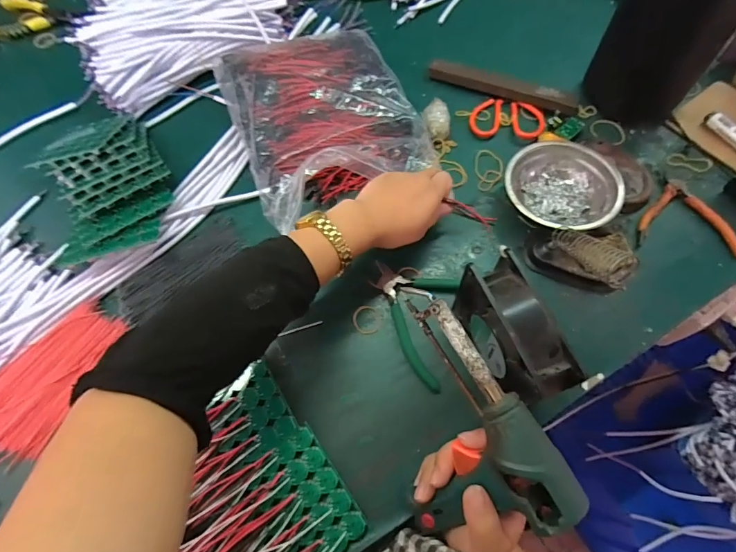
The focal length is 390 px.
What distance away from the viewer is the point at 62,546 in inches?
7.26

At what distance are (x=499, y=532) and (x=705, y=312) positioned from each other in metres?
0.40

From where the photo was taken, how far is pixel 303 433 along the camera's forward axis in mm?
375

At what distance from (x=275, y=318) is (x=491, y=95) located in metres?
0.46

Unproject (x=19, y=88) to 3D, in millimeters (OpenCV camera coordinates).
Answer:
(-548, -294, 652)

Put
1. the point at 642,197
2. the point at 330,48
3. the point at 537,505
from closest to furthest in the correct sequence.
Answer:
the point at 537,505
the point at 642,197
the point at 330,48

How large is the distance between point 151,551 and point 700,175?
0.67 metres

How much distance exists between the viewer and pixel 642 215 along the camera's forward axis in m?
0.47

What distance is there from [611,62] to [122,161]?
63.3 cm

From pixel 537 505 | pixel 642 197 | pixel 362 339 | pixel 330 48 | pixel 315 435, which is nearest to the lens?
pixel 537 505

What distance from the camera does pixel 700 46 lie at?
45.6 cm

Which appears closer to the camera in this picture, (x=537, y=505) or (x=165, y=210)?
(x=537, y=505)

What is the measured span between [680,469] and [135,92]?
40.63 inches

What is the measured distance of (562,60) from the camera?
2.022 ft

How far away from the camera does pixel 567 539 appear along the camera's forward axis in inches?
41.19

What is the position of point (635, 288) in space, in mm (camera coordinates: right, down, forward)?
(294, 14, 420)

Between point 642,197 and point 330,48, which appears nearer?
point 642,197

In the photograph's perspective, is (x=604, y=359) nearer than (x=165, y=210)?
Yes

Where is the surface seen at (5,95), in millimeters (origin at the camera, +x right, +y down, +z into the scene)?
(-574, -286, 657)

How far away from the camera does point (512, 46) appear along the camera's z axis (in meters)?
0.63

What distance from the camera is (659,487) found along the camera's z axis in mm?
654

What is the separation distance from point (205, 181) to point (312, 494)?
0.39 m

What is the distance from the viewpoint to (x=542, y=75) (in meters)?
0.60
